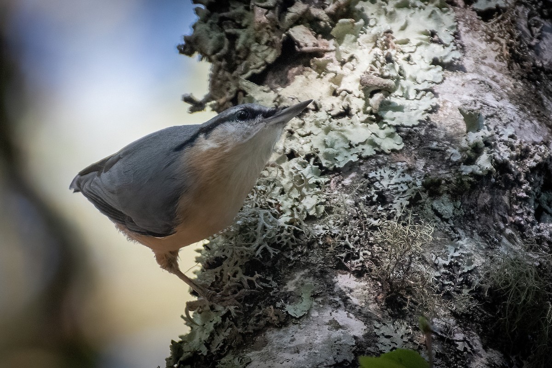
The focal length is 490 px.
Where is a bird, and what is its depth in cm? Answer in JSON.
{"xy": [185, 179], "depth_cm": 21.8}
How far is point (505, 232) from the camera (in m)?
0.208
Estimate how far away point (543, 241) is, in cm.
21.0
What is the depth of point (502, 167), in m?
0.220
